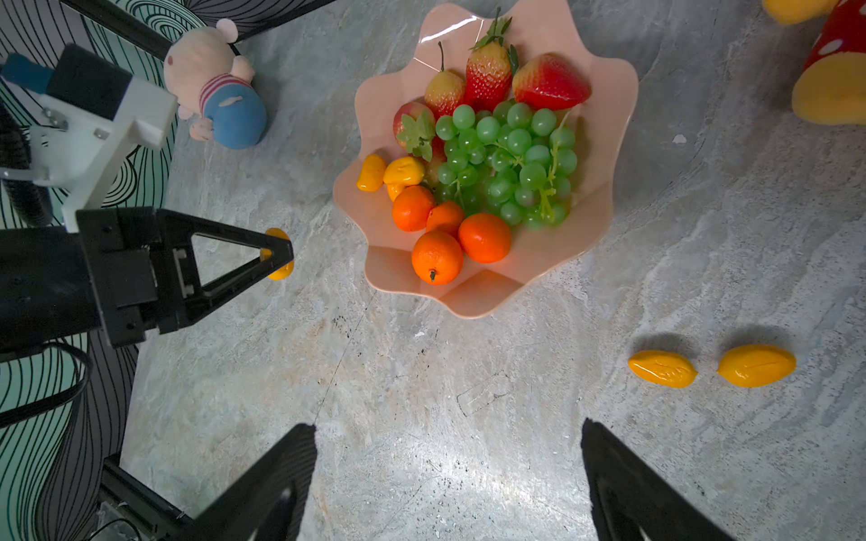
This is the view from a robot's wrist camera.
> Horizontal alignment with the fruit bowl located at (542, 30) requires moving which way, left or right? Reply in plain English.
That's right.
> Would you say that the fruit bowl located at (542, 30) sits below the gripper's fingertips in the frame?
No.
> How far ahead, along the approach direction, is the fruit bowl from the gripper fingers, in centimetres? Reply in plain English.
Roughly 22.5 cm ahead of the tips.
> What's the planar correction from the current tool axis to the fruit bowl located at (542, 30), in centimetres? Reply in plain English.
Go 7.9 cm to the right and 13.4 cm up.
